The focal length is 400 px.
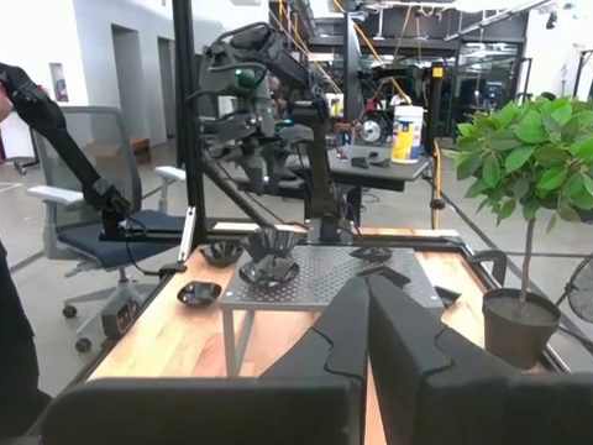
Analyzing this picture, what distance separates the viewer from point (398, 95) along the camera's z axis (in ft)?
5.32

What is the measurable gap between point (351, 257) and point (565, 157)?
0.36 m

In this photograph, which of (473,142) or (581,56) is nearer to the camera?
(473,142)

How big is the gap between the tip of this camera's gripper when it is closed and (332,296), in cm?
47.8

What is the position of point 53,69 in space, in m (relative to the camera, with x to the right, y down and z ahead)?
(-2.990, -1.890, 5.217)

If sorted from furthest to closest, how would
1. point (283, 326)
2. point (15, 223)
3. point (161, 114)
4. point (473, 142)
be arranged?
point (161, 114) → point (15, 223) → point (283, 326) → point (473, 142)

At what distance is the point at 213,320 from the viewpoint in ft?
2.52

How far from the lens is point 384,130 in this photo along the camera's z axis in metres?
1.80

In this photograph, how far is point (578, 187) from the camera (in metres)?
0.46

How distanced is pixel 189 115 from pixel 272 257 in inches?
21.77

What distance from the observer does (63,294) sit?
250.9 centimetres

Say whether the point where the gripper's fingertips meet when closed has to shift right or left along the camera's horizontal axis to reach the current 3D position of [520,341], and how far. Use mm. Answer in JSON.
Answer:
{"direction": "right", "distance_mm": 329}

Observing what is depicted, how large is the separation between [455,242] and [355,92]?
2.666ft

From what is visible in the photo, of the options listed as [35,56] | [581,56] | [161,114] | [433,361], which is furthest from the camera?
[161,114]

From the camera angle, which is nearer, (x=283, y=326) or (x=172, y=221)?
(x=283, y=326)

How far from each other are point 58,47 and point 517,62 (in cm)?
569.3

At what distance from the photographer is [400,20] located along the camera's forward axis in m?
4.91

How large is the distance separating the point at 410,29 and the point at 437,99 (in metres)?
3.91

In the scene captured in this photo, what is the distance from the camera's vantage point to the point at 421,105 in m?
1.61

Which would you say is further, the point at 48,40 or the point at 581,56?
the point at 48,40

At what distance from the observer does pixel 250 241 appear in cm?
72.1

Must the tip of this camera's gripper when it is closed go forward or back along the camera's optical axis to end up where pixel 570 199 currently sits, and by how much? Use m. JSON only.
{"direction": "forward", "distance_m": 0.367}

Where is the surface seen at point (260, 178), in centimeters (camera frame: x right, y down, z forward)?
(-5.9, -7.3, 68.4)

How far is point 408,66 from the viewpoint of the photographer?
155.4cm

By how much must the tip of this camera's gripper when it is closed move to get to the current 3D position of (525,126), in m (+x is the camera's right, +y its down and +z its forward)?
(0.270, -0.141, 0.376)

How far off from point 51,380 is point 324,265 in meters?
1.70

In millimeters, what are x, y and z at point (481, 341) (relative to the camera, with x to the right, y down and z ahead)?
(331, 213, 688)
